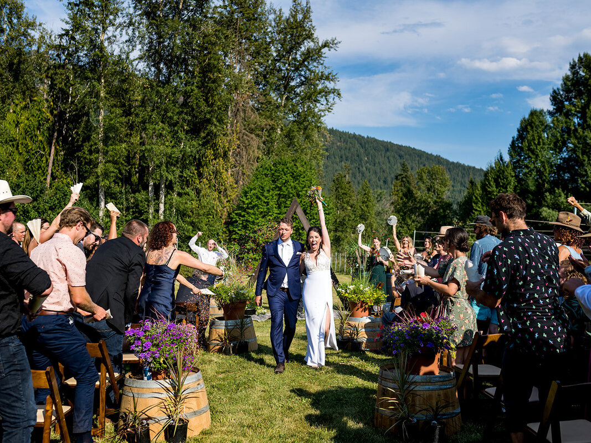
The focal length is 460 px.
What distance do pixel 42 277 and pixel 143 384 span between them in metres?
1.66

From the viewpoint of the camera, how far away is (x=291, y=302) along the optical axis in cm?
677

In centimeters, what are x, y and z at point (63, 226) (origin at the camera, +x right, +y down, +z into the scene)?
(-208, 5, 406)

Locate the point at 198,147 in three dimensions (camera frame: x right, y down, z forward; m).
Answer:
(-4.99, -3.81, 23.28)

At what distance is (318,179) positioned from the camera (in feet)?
97.1

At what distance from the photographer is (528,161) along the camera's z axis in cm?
3350

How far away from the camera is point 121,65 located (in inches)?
849

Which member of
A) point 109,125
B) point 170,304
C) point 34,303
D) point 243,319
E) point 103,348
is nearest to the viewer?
point 34,303

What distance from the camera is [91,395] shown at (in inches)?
154

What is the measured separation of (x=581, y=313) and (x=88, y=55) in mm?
23080

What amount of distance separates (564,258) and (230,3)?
25659mm

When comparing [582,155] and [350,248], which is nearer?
[350,248]

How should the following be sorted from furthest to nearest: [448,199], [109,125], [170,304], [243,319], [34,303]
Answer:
[448,199]
[109,125]
[243,319]
[170,304]
[34,303]

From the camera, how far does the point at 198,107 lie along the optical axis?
23.0m

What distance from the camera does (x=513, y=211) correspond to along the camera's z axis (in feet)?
12.0

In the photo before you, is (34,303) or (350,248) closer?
(34,303)

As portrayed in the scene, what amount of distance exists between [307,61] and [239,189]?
34.9 ft

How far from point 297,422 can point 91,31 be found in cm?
2169

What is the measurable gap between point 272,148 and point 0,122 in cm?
1500

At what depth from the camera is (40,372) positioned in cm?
336

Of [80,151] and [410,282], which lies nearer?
[410,282]

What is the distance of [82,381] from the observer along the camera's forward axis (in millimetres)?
3890

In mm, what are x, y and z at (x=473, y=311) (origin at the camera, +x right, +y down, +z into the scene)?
(2090, 1059, 5410)
